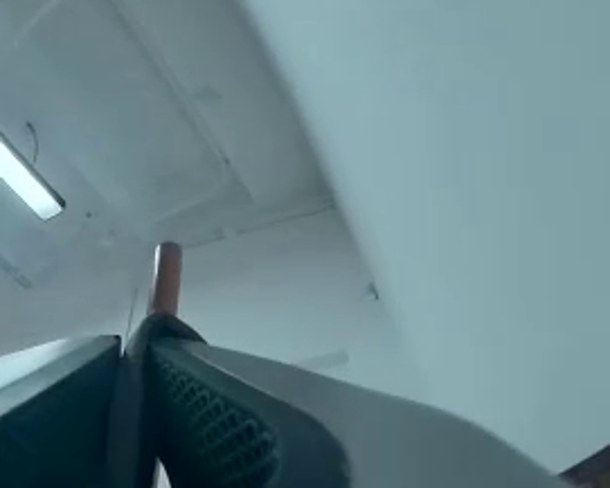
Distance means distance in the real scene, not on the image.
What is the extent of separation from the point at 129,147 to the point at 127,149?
0.021 m

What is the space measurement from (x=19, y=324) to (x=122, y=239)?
52.46 inches

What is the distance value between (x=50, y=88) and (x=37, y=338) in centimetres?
197.2

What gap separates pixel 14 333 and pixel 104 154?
74.72 inches

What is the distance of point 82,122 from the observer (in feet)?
5.155

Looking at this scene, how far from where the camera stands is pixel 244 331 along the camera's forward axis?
5.894 feet

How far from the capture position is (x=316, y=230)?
6.775 feet

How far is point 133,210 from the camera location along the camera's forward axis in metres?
2.107

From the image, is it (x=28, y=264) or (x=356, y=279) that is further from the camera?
(x=28, y=264)

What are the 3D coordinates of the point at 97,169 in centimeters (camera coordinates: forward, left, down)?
(181.9, 125.4, -44.7)

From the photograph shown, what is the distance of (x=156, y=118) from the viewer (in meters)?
1.704

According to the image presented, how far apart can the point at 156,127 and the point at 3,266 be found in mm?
2230

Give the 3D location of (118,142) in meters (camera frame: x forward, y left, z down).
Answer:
(1.737, 1.060, -0.591)

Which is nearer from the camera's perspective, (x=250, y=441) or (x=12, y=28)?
(x=250, y=441)

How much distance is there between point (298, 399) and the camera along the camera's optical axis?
8.3cm

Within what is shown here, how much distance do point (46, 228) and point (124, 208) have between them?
806 mm

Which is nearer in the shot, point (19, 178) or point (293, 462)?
point (293, 462)

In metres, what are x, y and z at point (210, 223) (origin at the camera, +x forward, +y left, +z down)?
(2.266, 0.616, -0.128)

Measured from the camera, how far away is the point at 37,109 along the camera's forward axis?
4.651 ft

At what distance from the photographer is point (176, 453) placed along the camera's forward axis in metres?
0.093

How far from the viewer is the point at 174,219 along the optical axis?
221.0 cm

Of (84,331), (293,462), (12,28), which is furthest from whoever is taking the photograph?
(84,331)

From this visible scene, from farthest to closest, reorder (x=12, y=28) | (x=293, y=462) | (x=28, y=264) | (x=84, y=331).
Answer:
(x=28, y=264) → (x=84, y=331) → (x=12, y=28) → (x=293, y=462)
